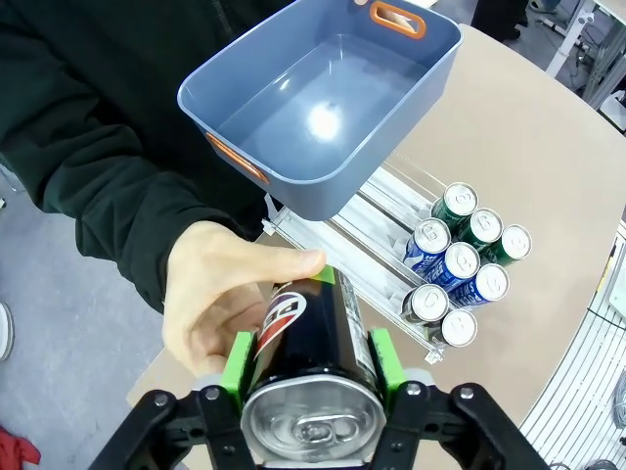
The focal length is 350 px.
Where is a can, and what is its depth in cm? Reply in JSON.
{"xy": [314, 400], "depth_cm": 10.2}
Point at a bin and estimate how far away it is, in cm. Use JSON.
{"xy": [307, 102], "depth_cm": 40.7}
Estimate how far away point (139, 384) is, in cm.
57.5
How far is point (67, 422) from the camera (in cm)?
134.8
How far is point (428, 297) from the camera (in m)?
0.46
